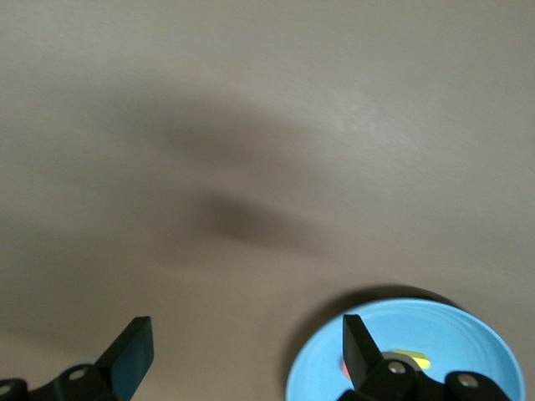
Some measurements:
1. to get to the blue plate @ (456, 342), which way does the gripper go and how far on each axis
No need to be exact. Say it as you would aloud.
right one hundred seventy-five millimetres, then down seventy-six millimetres, then forward one hundred seven millimetres
